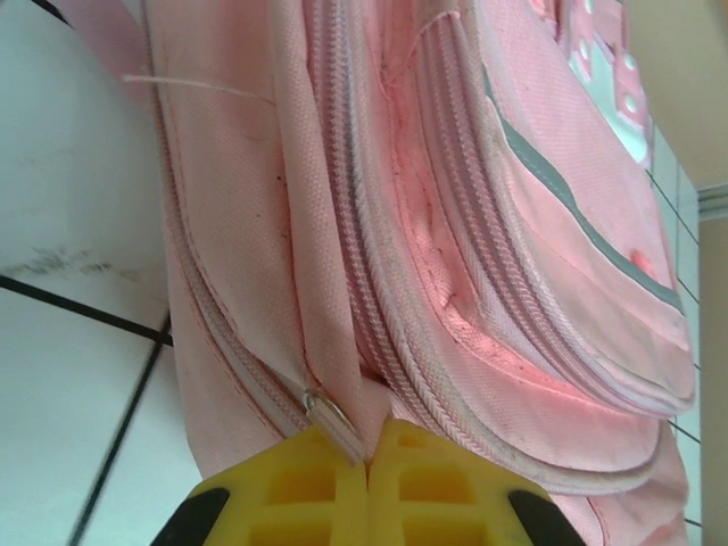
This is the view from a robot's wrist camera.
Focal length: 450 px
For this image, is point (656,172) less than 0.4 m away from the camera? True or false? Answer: False.
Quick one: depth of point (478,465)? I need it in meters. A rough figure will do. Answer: 0.07
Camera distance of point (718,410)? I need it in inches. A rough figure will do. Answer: 25
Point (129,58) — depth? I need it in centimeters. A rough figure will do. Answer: 18
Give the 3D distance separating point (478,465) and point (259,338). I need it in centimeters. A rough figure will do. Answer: 5
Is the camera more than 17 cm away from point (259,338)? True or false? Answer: False.
